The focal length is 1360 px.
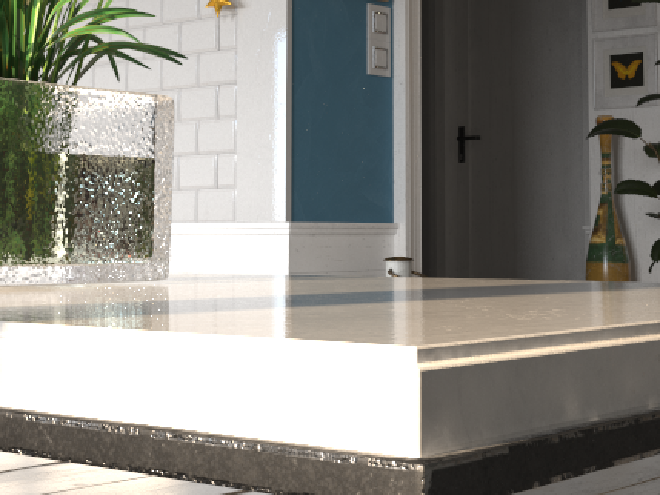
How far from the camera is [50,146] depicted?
117 centimetres

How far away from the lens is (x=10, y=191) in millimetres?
1141

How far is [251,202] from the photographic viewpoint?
15.2 feet

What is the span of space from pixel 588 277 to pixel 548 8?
1.71 meters

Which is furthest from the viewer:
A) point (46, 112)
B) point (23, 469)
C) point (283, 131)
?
point (283, 131)

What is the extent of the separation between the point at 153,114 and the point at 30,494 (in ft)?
6.41

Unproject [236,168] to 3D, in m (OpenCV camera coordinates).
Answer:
(-0.32, -0.27, 4.67)

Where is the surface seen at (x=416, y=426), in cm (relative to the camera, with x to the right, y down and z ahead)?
(3, 7, 53)

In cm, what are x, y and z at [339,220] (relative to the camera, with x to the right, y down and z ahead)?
(3, -9, 473)

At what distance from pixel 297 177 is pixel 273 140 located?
5.9 inches

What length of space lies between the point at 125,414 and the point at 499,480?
7.3 inches

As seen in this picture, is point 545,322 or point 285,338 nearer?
point 285,338

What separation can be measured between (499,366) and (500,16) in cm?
718

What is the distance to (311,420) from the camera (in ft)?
1.87

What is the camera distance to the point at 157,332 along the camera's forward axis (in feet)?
2.10

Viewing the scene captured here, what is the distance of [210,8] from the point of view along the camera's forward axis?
475cm

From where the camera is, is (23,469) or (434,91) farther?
(434,91)

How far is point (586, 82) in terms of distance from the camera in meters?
7.11

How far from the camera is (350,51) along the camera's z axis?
4770 millimetres

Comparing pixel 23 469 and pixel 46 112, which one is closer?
pixel 46 112

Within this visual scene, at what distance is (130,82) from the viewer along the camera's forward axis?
503cm

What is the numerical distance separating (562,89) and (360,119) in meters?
2.77

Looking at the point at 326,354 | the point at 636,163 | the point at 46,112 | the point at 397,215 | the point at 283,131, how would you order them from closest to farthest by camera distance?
1. the point at 326,354
2. the point at 46,112
3. the point at 283,131
4. the point at 397,215
5. the point at 636,163
